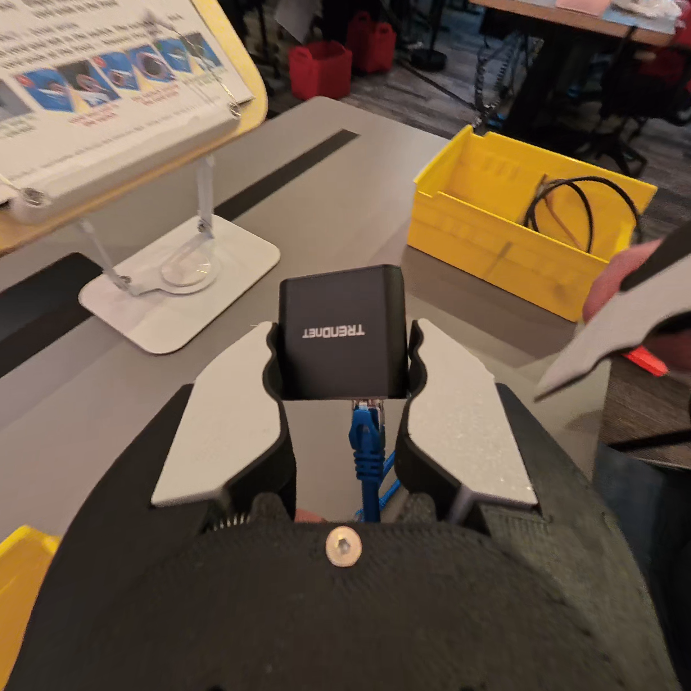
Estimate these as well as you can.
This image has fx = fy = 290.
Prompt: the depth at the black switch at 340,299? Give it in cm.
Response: 11.3cm

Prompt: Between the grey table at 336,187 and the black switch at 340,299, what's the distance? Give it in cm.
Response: 50.8cm

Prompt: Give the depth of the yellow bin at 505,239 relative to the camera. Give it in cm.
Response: 36.4cm

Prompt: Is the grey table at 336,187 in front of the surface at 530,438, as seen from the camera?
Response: no

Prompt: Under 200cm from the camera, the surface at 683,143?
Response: no

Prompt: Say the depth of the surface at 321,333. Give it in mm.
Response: 112mm

